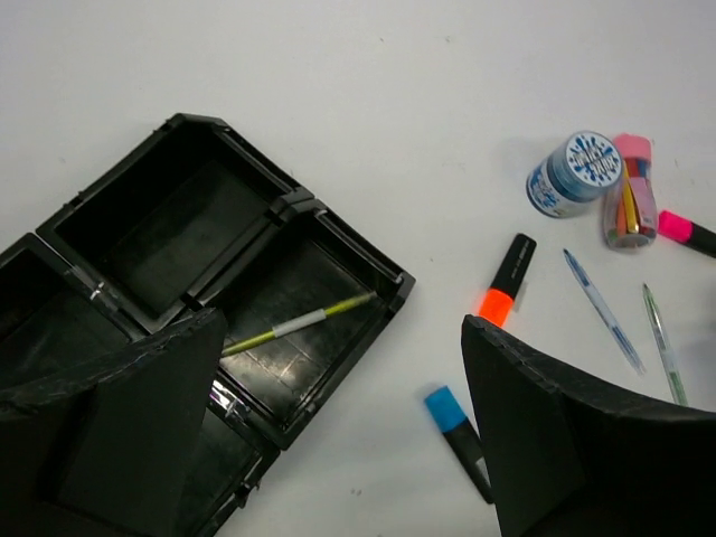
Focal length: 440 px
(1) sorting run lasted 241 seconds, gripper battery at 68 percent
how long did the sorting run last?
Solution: the sorting run lasted 241 seconds.
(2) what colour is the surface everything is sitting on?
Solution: the surface is a whitish grey.
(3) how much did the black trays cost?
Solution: can't tell from a photo
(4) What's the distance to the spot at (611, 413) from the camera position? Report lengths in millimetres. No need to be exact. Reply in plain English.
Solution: The z-distance from the camera to the spot at (611, 413) is 64 mm.
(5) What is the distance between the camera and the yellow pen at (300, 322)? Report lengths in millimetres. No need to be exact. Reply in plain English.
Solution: The picture puts the yellow pen at (300, 322) at a depth of 395 mm.
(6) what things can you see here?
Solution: there are black trays, some pens, a few highlighters or markers, a round tub with a printed lid, a small clear container of colourful sticks, and dark gripper fingers.
